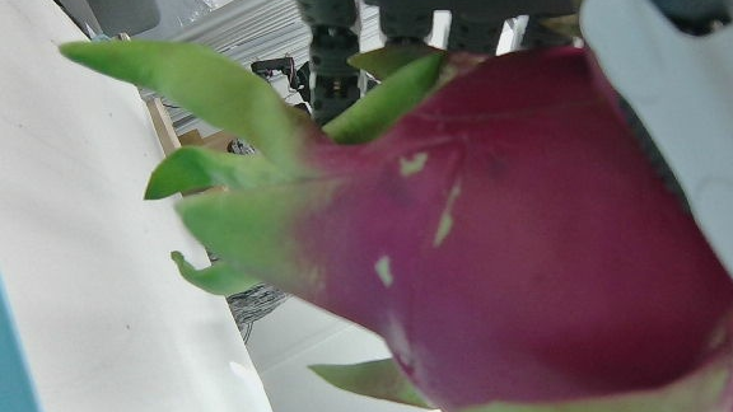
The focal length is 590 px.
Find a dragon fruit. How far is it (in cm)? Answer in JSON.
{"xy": [479, 215], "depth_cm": 9.2}
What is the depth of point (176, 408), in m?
0.702
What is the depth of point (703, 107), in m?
0.071
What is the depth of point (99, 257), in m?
0.685
